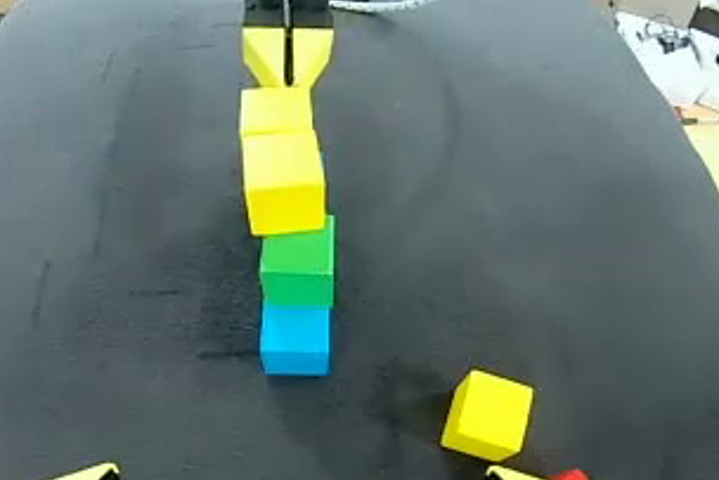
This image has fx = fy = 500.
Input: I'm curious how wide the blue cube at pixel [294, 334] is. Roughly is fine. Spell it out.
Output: thirty millimetres
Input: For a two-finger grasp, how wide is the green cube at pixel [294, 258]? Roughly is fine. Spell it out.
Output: thirty millimetres
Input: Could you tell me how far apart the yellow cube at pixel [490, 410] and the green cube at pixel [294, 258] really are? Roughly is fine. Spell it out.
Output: one hundred six millimetres
